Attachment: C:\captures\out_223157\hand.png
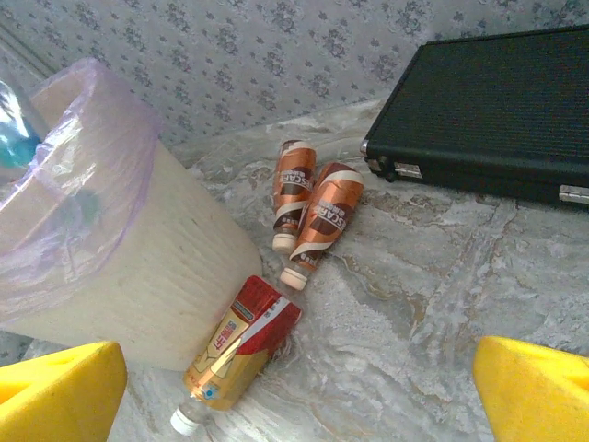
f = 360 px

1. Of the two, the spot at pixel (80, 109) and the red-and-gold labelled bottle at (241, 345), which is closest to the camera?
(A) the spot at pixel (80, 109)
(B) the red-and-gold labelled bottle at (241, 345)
A
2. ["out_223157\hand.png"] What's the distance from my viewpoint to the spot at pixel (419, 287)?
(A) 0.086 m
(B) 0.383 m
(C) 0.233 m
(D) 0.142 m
B
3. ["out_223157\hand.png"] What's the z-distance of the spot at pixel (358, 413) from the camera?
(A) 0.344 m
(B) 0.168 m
A
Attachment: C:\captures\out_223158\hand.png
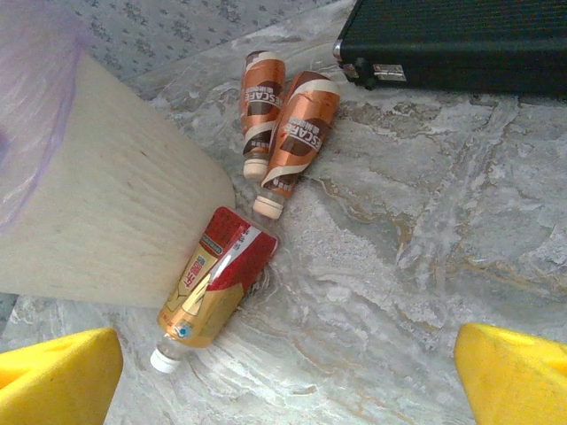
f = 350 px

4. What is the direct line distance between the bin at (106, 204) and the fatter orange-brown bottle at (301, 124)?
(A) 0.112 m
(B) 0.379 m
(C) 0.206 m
C
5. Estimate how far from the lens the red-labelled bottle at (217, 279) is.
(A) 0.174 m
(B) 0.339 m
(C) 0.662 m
B
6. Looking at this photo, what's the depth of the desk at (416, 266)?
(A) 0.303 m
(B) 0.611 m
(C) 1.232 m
A
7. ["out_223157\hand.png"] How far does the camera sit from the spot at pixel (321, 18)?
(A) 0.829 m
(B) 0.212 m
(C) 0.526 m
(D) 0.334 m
C
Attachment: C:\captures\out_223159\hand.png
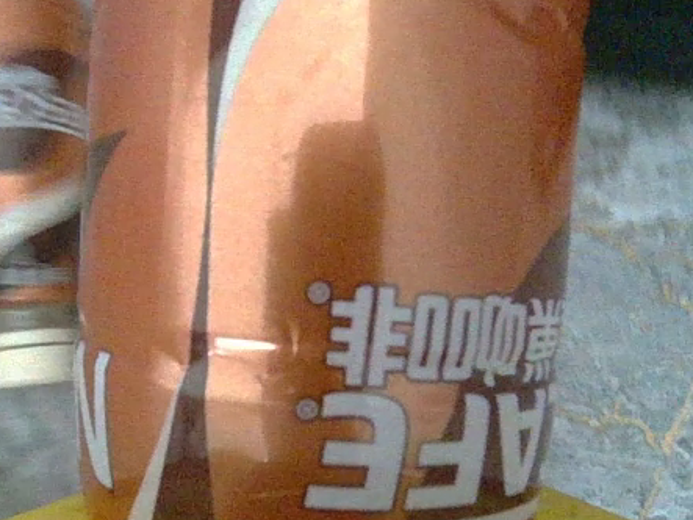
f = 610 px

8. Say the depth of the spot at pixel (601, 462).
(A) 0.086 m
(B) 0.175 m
B
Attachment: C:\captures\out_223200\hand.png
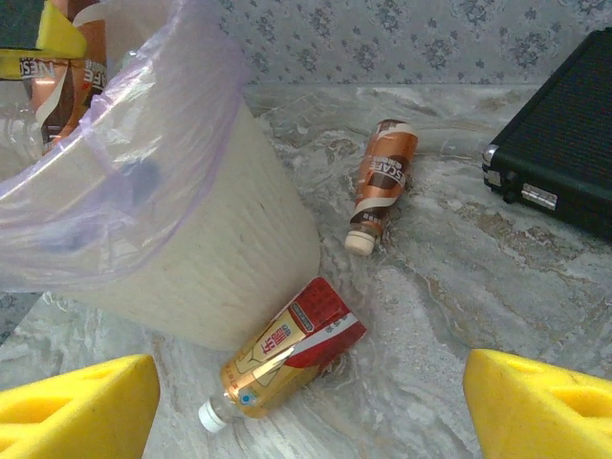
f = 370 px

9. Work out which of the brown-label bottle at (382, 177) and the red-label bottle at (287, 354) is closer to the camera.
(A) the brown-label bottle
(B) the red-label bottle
B
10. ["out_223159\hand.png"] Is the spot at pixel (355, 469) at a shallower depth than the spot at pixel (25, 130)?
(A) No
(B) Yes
B
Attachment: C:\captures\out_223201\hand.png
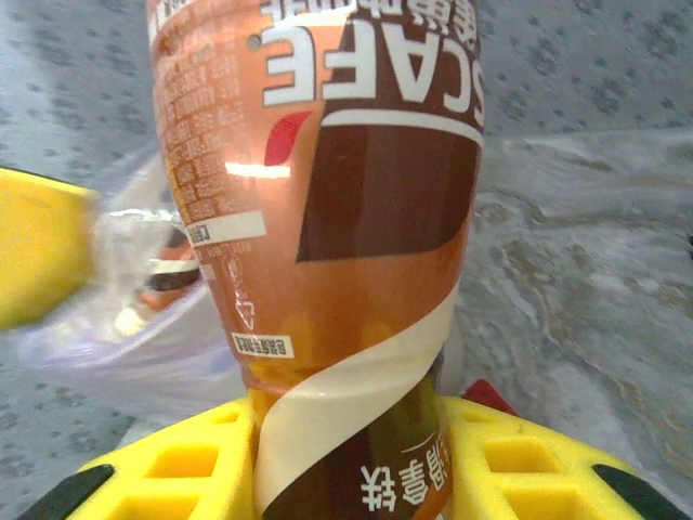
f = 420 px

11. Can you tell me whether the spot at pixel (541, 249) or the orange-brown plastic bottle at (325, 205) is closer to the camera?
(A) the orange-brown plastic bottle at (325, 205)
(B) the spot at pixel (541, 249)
A
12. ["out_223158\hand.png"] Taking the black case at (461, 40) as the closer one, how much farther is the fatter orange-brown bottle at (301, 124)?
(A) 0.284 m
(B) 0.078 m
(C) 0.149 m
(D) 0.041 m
B
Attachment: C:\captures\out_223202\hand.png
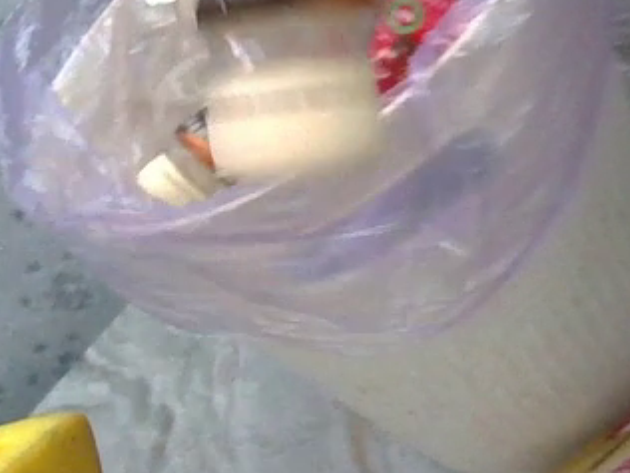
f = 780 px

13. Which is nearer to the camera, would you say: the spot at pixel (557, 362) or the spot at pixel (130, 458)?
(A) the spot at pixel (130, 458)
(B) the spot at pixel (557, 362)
B
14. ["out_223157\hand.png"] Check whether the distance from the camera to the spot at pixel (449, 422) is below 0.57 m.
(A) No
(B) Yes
B
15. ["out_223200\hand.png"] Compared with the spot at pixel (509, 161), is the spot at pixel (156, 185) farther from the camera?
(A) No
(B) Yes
A
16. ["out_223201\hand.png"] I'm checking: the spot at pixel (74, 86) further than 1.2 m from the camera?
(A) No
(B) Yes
A
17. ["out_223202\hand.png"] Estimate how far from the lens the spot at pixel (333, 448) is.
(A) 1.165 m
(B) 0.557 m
B
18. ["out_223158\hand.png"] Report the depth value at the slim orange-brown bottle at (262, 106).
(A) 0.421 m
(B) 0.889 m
A
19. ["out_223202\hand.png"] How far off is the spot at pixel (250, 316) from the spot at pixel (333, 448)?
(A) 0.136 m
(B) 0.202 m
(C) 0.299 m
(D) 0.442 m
C
